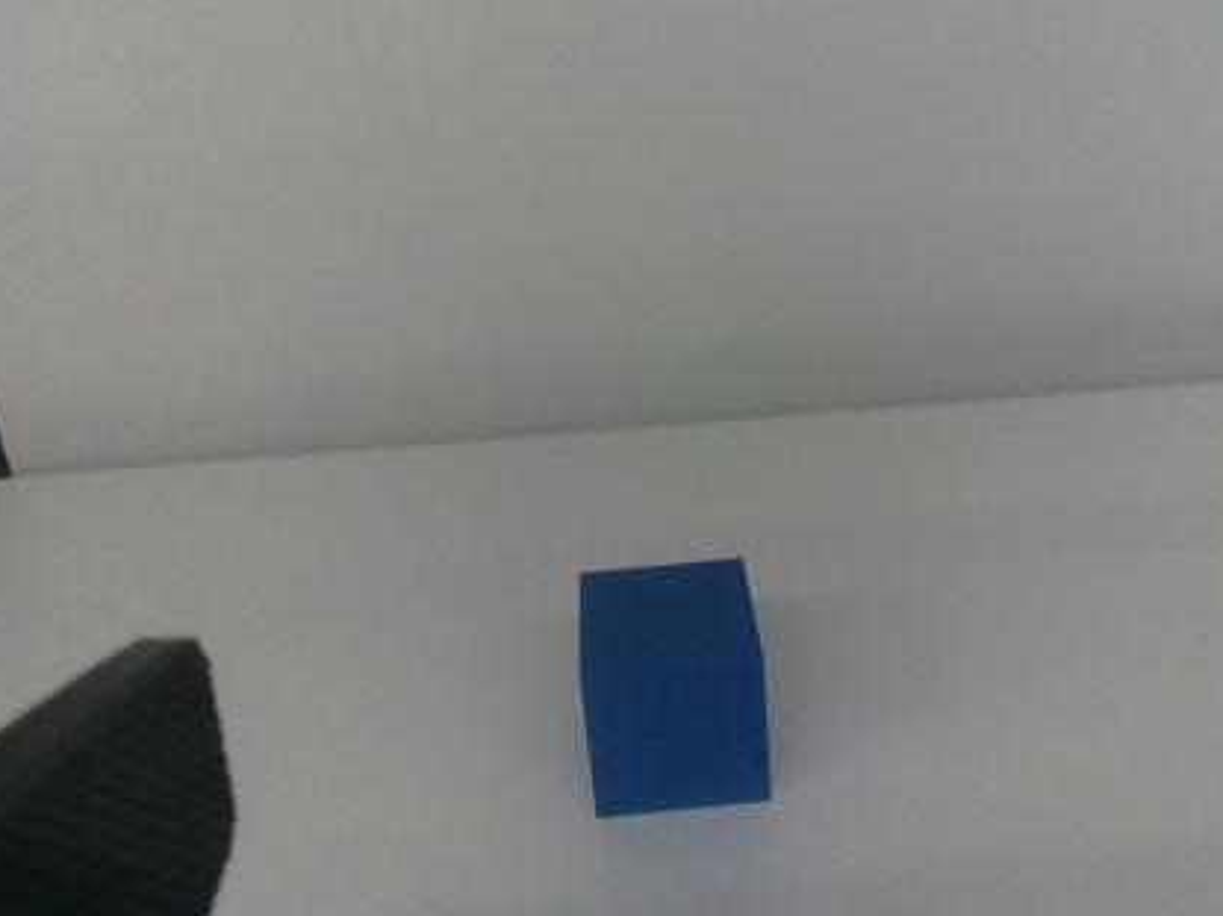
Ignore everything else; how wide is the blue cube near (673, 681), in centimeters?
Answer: roughly 4.7 cm
